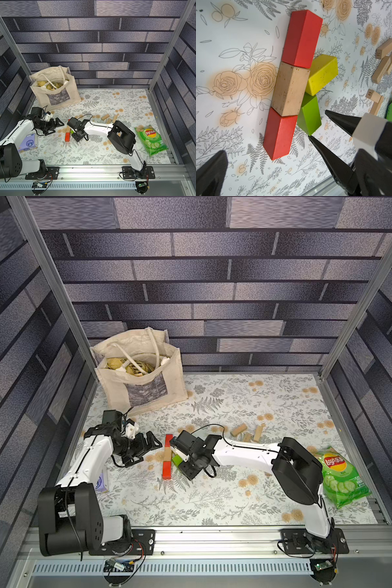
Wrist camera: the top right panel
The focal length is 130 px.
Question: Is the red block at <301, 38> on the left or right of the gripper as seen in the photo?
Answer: Right

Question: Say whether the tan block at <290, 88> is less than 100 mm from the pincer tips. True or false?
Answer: True

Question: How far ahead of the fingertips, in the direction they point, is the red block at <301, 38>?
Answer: About 8.9 cm

